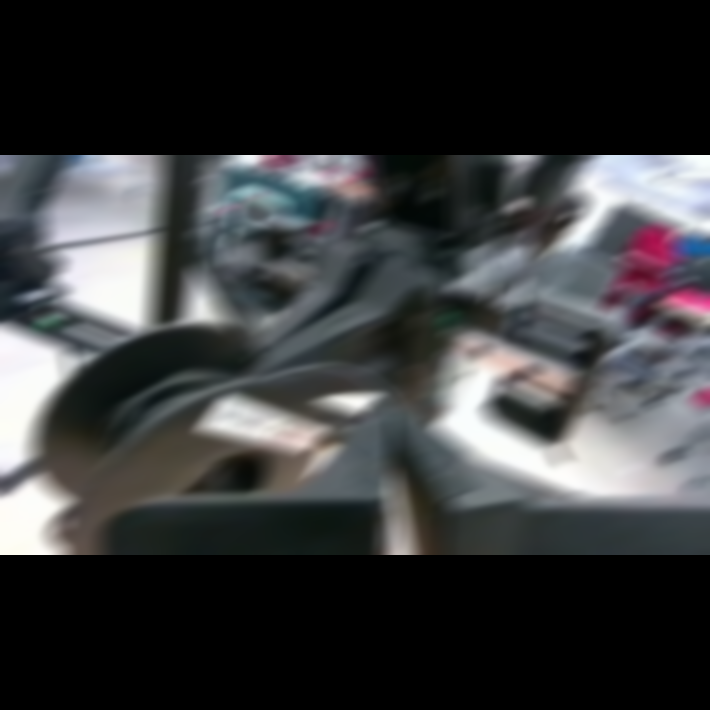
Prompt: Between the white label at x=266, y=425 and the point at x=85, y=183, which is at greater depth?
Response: The point at x=85, y=183.

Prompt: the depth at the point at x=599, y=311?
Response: 0.12 m.

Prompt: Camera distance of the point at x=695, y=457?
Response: 2.81 m.

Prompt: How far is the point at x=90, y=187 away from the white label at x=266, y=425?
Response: 4.73 m.

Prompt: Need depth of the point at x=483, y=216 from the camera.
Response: 0.15 m.

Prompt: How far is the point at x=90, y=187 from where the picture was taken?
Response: 3.59 m.

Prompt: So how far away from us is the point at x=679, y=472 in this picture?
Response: 2.53 m.

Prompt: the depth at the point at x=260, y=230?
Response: 0.20 m.

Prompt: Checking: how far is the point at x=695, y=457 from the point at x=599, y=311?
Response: 3.82 m.

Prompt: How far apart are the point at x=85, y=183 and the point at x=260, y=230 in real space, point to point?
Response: 4.71 m.

